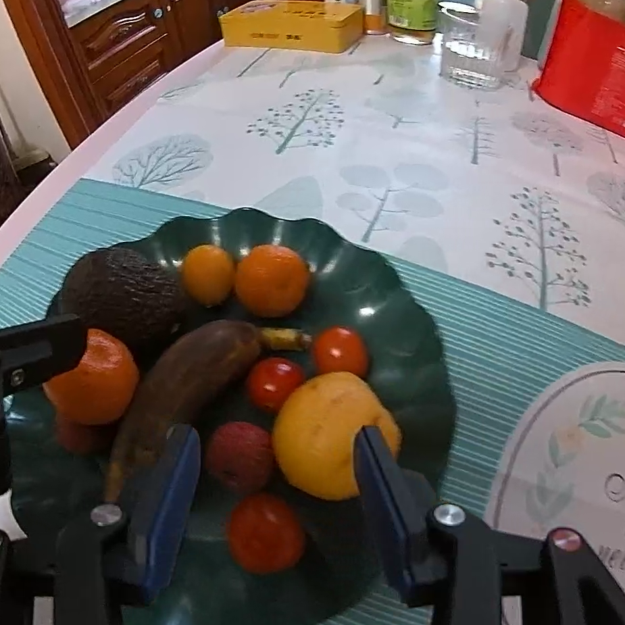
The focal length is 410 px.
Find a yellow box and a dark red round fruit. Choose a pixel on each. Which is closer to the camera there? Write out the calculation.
Yellow box: pixel (309, 26), depth ~ 42.4 cm
Dark red round fruit: pixel (276, 376), depth ~ 19.2 cm
Compare the depths: 19.2 < 42.4
Closer: dark red round fruit
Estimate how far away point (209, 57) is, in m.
0.479
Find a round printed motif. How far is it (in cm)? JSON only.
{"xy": [610, 455], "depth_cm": 17.2}
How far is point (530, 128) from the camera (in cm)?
33.1
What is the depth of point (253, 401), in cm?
19.8
